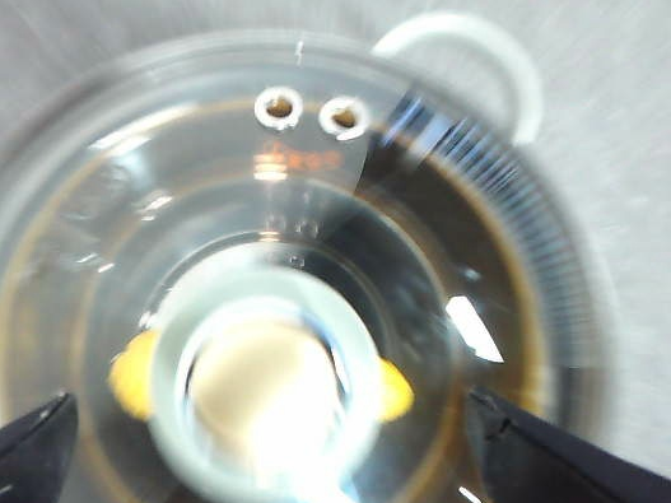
If the only one of the corn at pixel (130, 375) and the knob at pixel (265, 396) left unmoved is the one nearest the lens, is the knob at pixel (265, 396) left unmoved?

yes

On the horizontal interval spanning the centers of the corn at pixel (130, 375) and the knob at pixel (265, 396), which end, left or right, is the corn at pixel (130, 375) at?

left

To put the corn at pixel (130, 375) on the opposite side of the knob at pixel (265, 396) in the camera's view, should it be moved right or left?

right

If the camera moved only as far as the knob at pixel (265, 396) is away, would it still fall short of the corn at pixel (130, 375)?

yes

